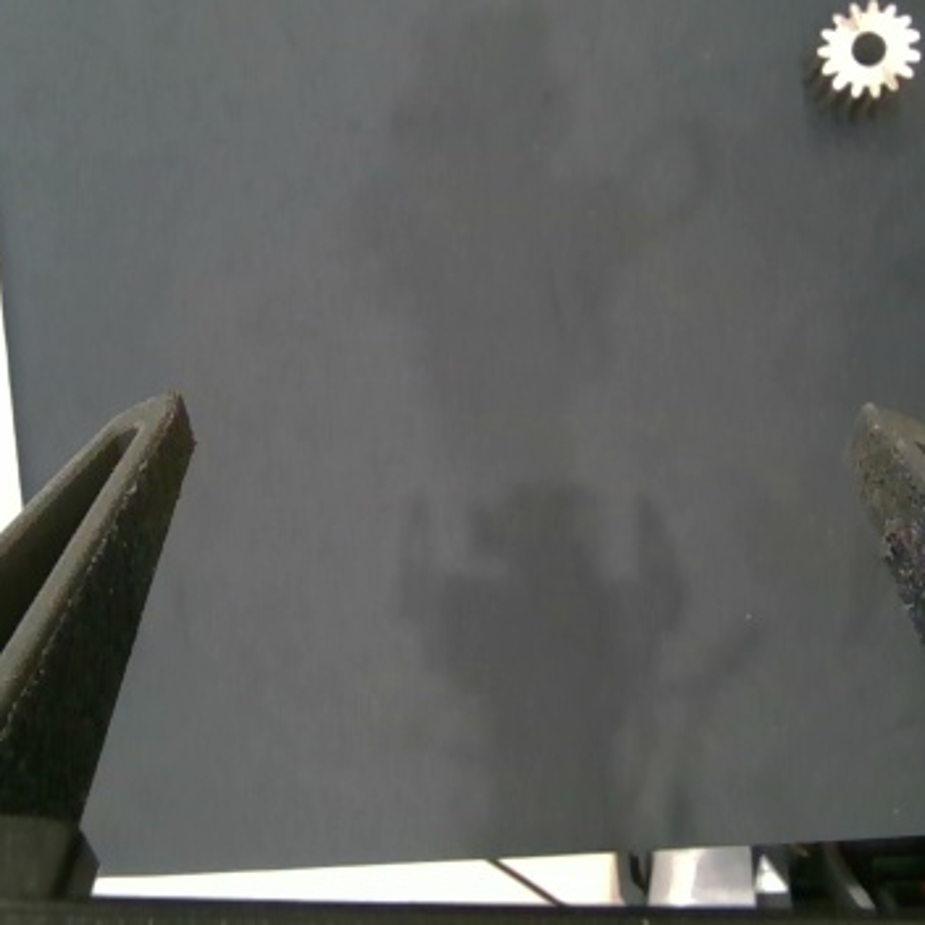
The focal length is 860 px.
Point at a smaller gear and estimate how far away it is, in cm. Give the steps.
Position in the image: (865, 56)
Opposite edges: (818, 51), (915, 51)
Apparent span = 915 − 818 = 97 px
True span ≈ 4.1 cm
Distance = focal length × true span / apparent span = 860 × 4.1 / 97 = 36.4 cm
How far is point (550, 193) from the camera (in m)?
0.411
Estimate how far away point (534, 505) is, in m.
0.412
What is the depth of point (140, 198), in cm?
43.3
